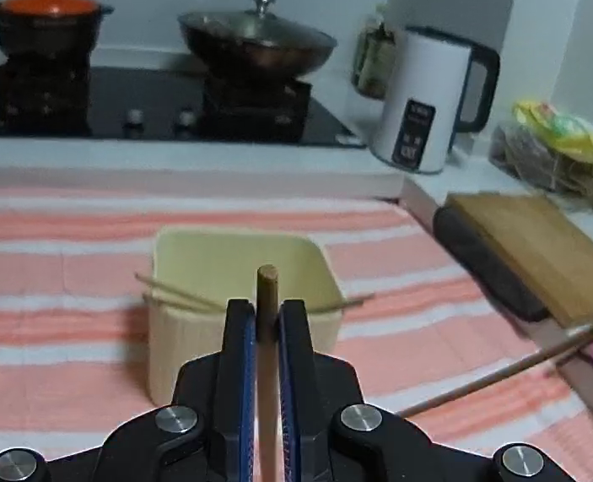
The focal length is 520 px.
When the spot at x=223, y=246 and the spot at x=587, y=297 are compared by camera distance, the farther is the spot at x=587, y=297.
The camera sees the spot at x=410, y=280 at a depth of 0.702 m.
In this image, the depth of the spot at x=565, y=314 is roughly 0.562 m.
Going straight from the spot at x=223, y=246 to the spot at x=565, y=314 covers 0.407 m.
